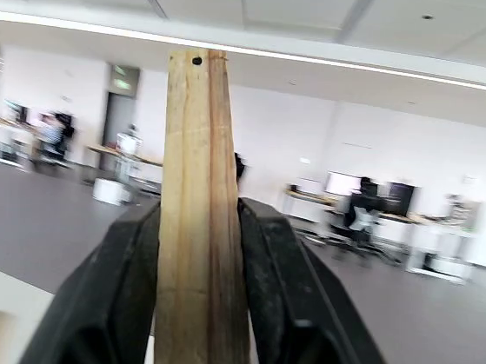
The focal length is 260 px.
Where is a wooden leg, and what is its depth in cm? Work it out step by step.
Pixel: (199, 164)
Endpoints: (160, 205), (236, 205)
Size in pixels = 236 - 160 = 76 px
Actual size ≈ 2.6 cm
Depth = focal length × actual size / size in pixels = 260 × 2.6 / 76 = 8.9 cm
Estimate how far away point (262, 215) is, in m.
0.08
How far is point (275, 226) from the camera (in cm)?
7.5
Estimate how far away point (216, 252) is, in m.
0.08
